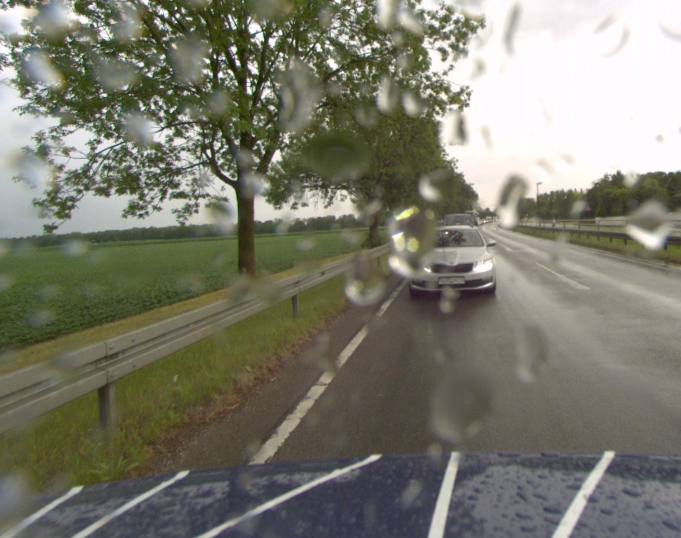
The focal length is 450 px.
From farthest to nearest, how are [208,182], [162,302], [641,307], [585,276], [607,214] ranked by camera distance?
[607,214] → [162,302] → [208,182] → [585,276] → [641,307]

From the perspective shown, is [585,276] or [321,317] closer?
[321,317]

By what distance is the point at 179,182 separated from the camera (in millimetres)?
18095

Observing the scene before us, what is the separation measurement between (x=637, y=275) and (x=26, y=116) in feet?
43.4

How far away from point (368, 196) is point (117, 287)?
47.4 ft

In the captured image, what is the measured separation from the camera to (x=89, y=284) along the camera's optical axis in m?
30.3

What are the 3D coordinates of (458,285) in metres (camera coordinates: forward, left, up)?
(8.60, -2.34, -0.33)

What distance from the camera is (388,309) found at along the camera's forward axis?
8.64 metres

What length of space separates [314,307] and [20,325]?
12.2m

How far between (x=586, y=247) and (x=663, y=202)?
27209 millimetres

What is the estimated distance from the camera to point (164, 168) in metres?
16.4

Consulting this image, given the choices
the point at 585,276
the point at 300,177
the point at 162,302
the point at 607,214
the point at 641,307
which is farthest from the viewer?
the point at 607,214

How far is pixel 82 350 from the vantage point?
12617 mm

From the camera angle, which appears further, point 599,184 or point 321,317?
point 599,184

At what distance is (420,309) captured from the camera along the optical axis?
856 centimetres

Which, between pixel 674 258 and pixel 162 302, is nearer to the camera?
pixel 674 258

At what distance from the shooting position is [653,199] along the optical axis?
3948cm

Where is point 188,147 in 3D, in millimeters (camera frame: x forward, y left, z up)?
(16735, 4786, 4129)

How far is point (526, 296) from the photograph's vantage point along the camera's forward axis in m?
9.03

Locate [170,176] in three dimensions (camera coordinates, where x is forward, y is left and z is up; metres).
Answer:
(17.39, 5.48, 3.22)

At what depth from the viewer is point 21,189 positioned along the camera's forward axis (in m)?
12.4

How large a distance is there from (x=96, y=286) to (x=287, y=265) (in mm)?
10462

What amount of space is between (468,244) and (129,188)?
992cm
